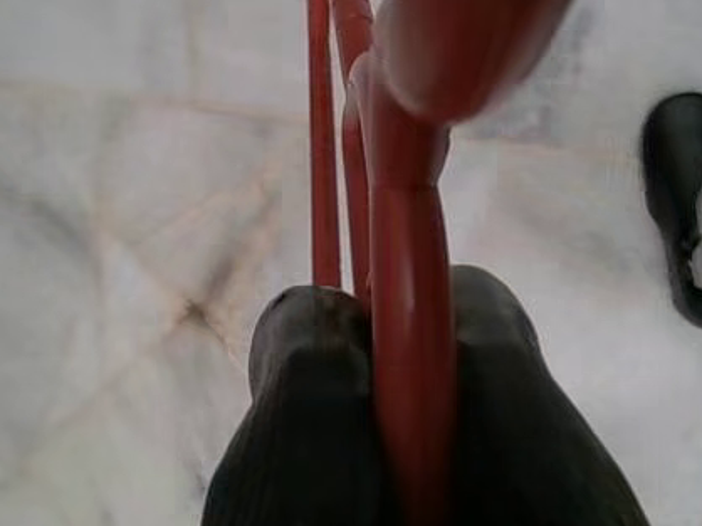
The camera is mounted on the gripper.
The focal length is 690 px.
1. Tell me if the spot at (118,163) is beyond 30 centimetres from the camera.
Yep.
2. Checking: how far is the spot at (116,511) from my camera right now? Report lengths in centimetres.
Approx. 84.7 centimetres.
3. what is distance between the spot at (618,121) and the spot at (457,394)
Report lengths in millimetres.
Approx. 585 millimetres.
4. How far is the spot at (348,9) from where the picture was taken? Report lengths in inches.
Approx. 4.1 inches.
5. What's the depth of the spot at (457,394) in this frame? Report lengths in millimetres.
Approx. 65 millimetres.
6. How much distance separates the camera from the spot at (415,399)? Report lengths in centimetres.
Approx. 6.3 centimetres.
